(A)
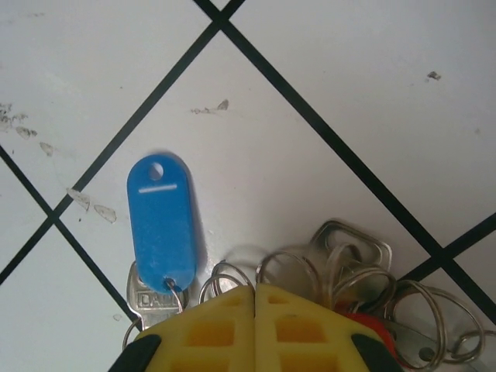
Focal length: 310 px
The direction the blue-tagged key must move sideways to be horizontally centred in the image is right.
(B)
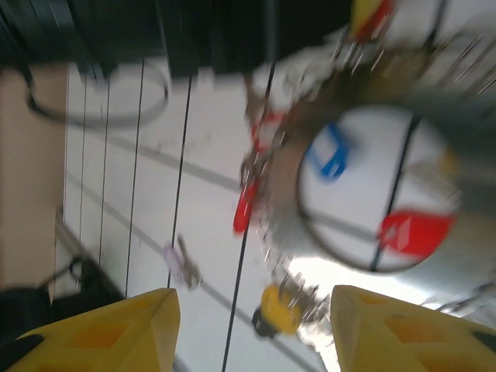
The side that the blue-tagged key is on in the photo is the right.
